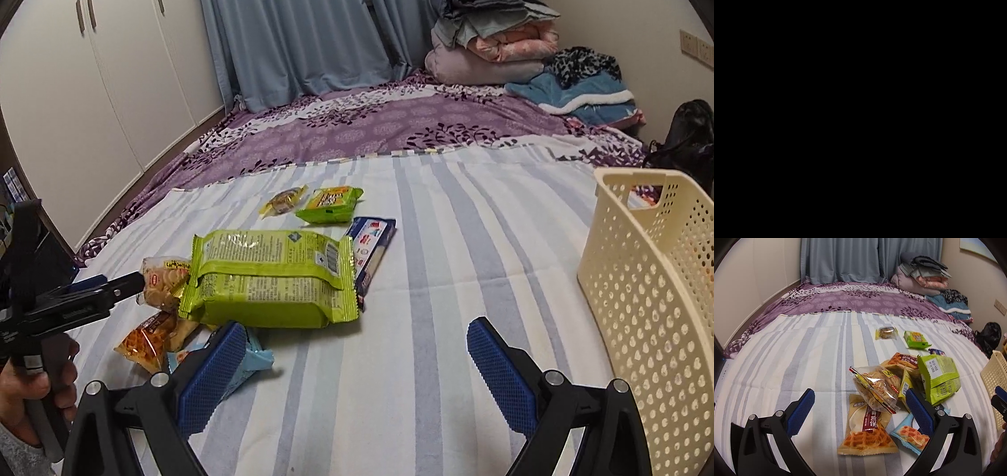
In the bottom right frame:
Of the two, the small yellow-wrapped cake @ <886, 332> and the light-blue waffle packet @ <910, 435>, which one is farther back?
Answer:
The small yellow-wrapped cake.
What size is the small yellow-wrapped cake @ <886, 332> along its longest edge?
Answer:
About 6.9cm.
Identify the one closer to the camera: the small green pack @ <915, 340> or the beige waffle packet @ <868, 430>.
Answer:
The beige waffle packet.
